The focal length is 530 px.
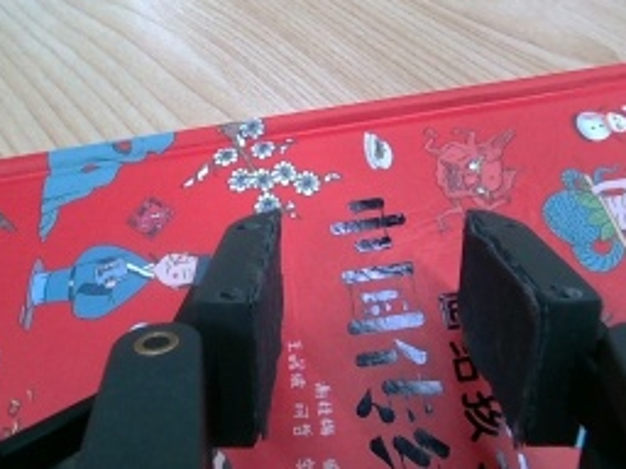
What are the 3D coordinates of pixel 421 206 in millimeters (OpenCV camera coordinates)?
(27, -7, 131)

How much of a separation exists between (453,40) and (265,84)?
0.209 ft

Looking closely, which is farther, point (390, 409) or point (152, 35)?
point (152, 35)

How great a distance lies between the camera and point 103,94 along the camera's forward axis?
0.178 m

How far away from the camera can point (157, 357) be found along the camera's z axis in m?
0.061

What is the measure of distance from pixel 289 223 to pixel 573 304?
0.256 feet

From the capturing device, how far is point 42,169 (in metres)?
0.150

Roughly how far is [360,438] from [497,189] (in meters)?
0.068

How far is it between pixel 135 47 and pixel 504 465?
17.2 centimetres

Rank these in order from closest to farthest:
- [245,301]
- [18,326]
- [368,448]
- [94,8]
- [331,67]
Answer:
[245,301] < [368,448] < [18,326] < [331,67] < [94,8]

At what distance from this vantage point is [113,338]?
12.3 centimetres

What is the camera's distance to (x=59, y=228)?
0.458 ft

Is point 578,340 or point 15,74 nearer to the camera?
point 578,340

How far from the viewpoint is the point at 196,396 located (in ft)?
0.182

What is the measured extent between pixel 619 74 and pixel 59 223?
158 millimetres

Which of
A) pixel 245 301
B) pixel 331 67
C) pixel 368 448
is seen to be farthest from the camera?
pixel 331 67

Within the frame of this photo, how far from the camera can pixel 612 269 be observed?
11.7 cm

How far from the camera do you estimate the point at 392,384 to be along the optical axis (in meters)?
0.111

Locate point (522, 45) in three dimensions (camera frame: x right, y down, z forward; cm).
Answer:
(6.8, -6.1, 16.8)

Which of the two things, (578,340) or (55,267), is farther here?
(55,267)

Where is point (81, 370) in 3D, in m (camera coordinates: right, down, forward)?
(-0.051, 0.030, 0.120)

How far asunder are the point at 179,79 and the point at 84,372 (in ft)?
0.329

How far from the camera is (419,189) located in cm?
13.3
